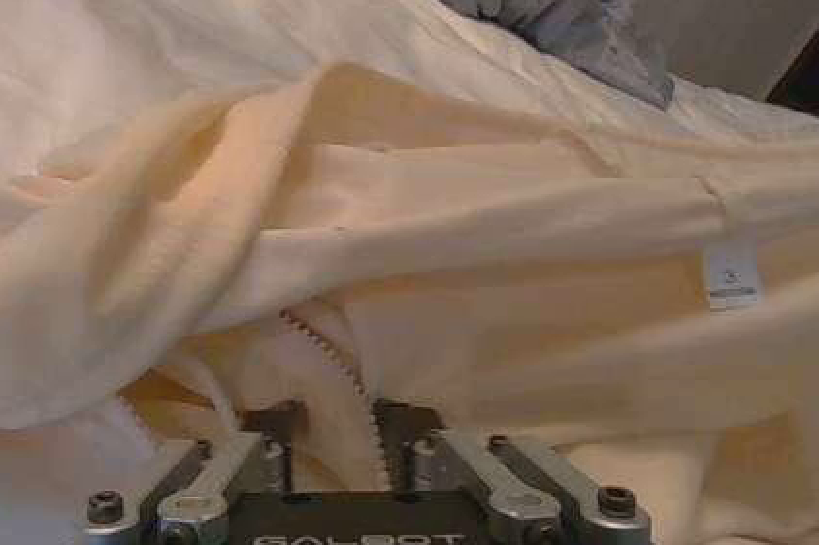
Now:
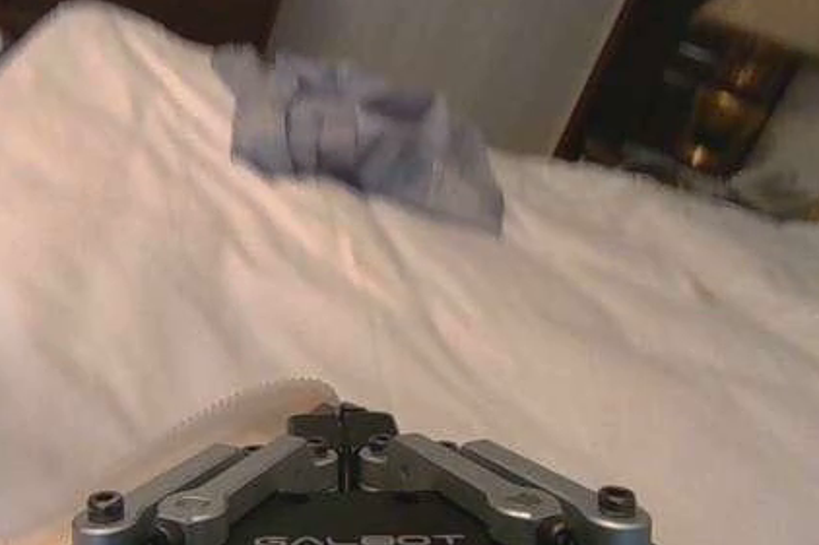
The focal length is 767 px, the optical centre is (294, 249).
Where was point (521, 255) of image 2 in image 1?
[680, 125]
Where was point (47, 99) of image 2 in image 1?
out of view
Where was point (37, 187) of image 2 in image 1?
out of view
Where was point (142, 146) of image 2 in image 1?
out of view
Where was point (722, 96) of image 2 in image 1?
out of view
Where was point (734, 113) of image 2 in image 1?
out of view
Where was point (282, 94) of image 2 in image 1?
out of view
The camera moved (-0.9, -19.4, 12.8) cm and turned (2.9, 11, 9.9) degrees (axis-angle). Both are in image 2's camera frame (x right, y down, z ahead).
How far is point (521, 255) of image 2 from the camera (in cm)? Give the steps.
In image 1: (680, 125)
Lens distortion: small
With the camera's turn undone = (680, 125) rotated by (-2.9, -11, -9.9) degrees = (487, 124)
Shift in y = 124 − 255 = -131 px
Pixels from centre = 124 − 249 = -125 px
Depth = (focal length × move down − pixels from centre × move ahead) ÷ shift = (767 × (-19.4) − (-125) × 12.8) ÷ (-131) = (-14879.8 − (-1600)) ÷ (-131) = -13279.8 ÷ (-131) = 101.4 cm
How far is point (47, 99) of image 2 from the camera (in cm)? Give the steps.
In image 1: out of view, so can't triangulate
Depth by eye ≈ 93.1 cm
